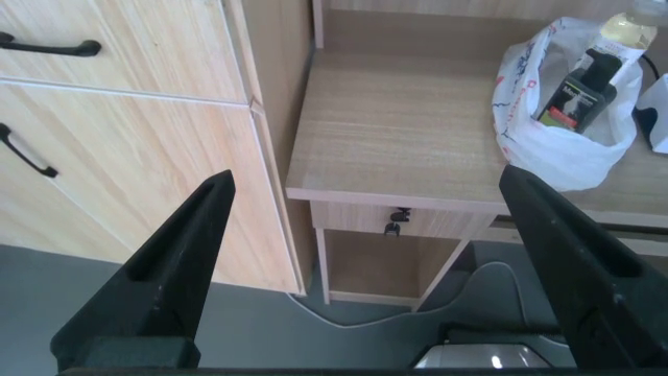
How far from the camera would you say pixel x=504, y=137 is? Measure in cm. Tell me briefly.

From the viewpoint of this photo, pixel x=504, y=137 is 46.1 cm away.

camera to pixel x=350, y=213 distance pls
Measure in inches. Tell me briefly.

The estimated depth of pixel x=350, y=213 from the camera is 20.7 in.

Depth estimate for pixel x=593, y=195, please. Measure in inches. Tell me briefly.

The camera sees pixel x=593, y=195 at a depth of 18.1 in.

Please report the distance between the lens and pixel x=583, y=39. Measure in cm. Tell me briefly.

Pixel x=583, y=39 appears at a camera distance of 56.7 cm.

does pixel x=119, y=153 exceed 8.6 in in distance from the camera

Yes

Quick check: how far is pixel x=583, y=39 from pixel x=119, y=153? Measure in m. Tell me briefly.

The distance from pixel x=583, y=39 to pixel x=119, y=153 is 0.768 m.

